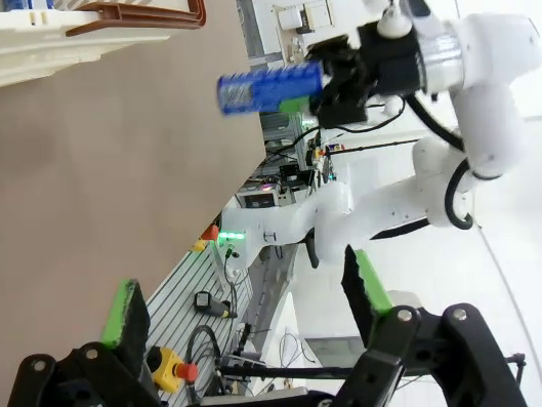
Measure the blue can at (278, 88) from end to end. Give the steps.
Physical size: about 13.3 cm
Edge pixels: (217, 98), (321, 82)
Size in the image = sqrt((321 - 217)^2 + (98 - 82)^2) = 105 px
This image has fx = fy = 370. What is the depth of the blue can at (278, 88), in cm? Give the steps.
Depth = focal length * physical size / size in the image = 370 * 13.3 / 105 = 46.9 cm
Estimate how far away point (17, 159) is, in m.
0.347
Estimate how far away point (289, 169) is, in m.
2.927
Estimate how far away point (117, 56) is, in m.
0.518
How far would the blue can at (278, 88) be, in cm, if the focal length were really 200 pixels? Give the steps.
Depth = focal length * physical size / size in the image = 200 * 13.3 / 105 = 25.3 cm
